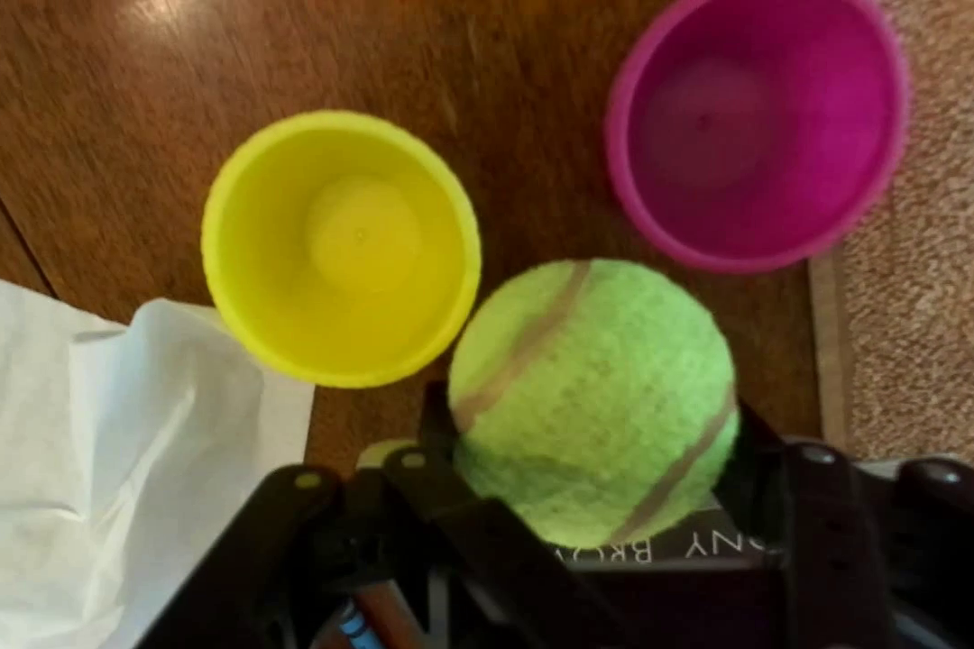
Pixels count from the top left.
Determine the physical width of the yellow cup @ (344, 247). Around 5.9 cm.
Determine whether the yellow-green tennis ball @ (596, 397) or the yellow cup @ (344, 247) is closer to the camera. The yellow-green tennis ball.
